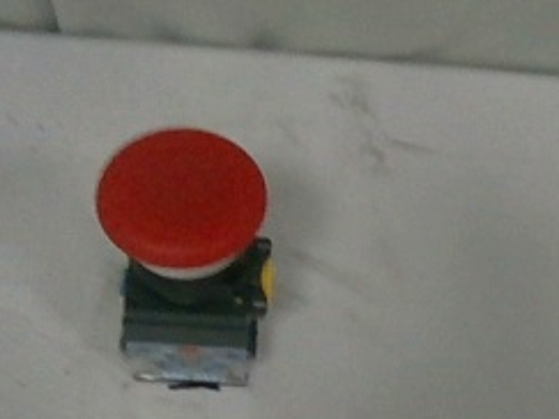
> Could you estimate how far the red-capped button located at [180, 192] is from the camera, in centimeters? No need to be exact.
I'd say 21cm.
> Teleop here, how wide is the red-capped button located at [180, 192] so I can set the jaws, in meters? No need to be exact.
Just about 0.04m.
